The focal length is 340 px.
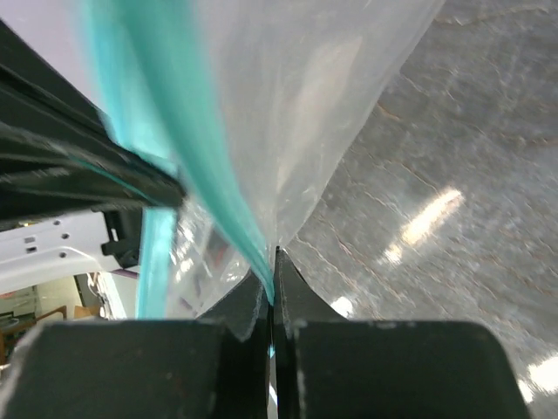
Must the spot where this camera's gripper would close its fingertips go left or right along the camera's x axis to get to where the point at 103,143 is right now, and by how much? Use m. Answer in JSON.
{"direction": "left", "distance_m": 0.055}

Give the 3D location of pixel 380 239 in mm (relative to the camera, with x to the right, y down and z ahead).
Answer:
(89, 25, 293)

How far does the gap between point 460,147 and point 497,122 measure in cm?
2.7

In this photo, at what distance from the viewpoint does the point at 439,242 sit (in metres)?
0.26

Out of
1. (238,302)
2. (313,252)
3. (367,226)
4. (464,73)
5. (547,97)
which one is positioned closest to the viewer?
(238,302)

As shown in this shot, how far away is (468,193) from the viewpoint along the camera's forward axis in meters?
0.24

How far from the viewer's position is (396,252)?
0.28 metres

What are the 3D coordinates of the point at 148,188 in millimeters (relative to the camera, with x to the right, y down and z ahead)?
(-46, -8, 121)

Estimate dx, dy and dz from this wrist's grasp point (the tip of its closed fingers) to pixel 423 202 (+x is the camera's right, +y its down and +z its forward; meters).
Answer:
(0.116, -0.026, 0.116)

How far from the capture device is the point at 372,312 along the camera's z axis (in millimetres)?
303

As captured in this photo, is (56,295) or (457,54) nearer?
(457,54)

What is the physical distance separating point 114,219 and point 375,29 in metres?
0.30

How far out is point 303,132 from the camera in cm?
33.2

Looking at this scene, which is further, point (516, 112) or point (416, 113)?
point (416, 113)

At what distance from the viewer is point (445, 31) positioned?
0.25m

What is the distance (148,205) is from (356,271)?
0.23m

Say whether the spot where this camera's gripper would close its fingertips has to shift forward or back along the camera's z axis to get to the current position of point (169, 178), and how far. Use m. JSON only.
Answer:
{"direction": "back", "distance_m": 0.023}

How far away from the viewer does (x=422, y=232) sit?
26.7cm

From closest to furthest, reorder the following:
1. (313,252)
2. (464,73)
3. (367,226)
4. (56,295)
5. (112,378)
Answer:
(112,378)
(464,73)
(367,226)
(313,252)
(56,295)

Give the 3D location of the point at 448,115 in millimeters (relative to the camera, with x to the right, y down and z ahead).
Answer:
(125, -69, 248)

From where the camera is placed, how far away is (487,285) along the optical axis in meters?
0.23

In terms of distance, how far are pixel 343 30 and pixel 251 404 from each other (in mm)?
310

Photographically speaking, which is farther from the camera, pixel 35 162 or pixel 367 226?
pixel 367 226

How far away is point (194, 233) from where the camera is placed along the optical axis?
1.231 ft

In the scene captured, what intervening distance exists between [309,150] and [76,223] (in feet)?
0.78

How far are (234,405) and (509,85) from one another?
257mm

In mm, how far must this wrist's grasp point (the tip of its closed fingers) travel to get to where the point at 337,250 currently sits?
189
